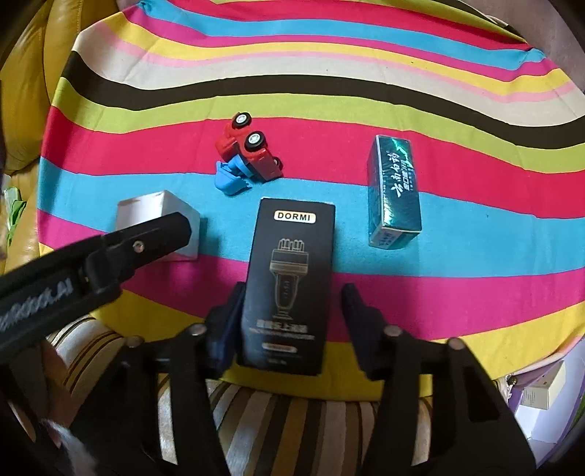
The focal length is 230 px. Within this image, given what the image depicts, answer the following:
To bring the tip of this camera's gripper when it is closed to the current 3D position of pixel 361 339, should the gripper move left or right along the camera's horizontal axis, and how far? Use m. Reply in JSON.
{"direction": "right", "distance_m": 0.025}

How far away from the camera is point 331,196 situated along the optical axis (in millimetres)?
155

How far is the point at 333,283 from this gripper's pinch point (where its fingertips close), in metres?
0.02

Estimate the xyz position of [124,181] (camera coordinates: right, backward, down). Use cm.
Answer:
(-17.5, -17.8, -4.7)

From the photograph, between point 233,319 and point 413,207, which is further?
point 413,207

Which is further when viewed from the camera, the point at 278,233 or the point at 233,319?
the point at 278,233

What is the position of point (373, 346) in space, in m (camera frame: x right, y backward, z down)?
(0.028, -0.071, 0.043)

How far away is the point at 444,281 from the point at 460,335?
0.04m

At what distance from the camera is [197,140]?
0.19m

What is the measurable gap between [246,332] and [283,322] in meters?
0.02

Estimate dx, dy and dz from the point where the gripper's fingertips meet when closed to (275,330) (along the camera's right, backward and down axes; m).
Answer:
(-0.010, 0.043, 0.006)

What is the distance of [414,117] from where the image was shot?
186 millimetres

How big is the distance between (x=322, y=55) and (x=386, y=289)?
299mm

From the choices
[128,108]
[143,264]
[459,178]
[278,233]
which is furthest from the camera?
[128,108]

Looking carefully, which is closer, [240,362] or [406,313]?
[240,362]

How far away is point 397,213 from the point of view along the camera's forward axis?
0.11m

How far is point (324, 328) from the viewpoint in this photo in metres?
0.09

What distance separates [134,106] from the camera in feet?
0.73

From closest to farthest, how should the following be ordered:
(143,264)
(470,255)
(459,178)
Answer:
(143,264), (470,255), (459,178)

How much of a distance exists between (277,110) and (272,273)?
165mm

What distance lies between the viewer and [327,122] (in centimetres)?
18.4

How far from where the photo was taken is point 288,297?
91 millimetres

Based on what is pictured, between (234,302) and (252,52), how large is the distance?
34.0cm

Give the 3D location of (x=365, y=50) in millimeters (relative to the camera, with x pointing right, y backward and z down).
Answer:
(105, -251, -268)

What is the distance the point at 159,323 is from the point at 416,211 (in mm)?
182

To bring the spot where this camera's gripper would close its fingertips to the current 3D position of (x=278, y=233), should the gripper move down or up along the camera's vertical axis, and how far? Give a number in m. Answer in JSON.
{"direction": "up", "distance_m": 0.034}

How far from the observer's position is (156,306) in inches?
5.21
